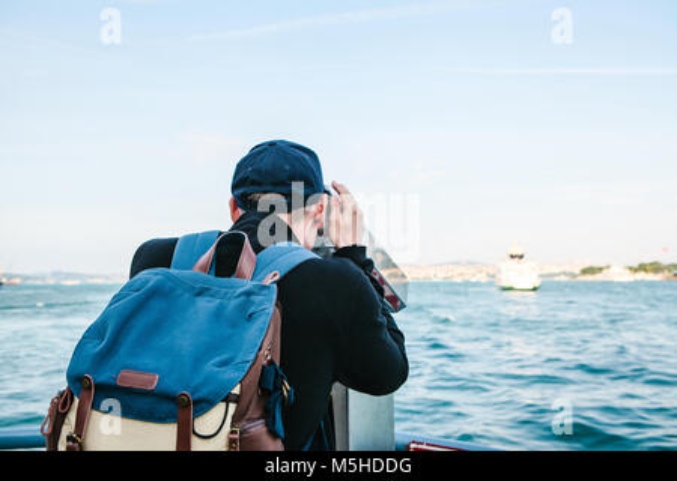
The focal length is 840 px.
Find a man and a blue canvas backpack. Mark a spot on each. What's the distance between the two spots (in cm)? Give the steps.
Man: pixel (312, 290), depth ~ 158.9 cm
Blue canvas backpack: pixel (181, 358), depth ~ 146.3 cm
Gap across the image ~ 25.0 cm
Depth gap = 158.9 - 146.3 = 12.6 cm
Total distance = sqrt(gap across the image**2 + depth gap**2) = sqrt(25.0**2 + 12.6**2) = 28.0 cm
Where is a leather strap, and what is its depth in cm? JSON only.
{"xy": [81, 415], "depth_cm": 146.6}
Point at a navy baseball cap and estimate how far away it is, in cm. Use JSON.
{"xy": [277, 172], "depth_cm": 172.9}
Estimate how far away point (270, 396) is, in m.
1.488
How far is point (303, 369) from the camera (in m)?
1.593
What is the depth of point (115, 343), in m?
1.493
